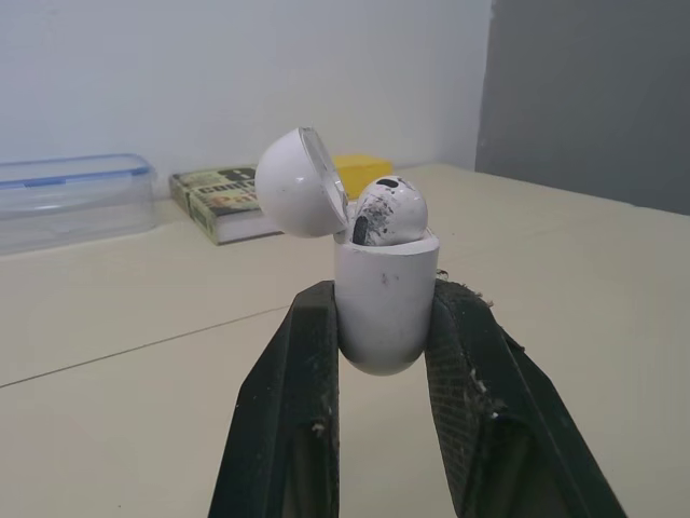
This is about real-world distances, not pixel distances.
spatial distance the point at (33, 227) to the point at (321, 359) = 47.5 cm
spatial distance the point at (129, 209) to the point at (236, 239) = 12.9 cm
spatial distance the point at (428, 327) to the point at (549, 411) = 2.7 cm
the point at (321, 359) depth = 6.5 cm
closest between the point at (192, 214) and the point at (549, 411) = The point at (549, 411)
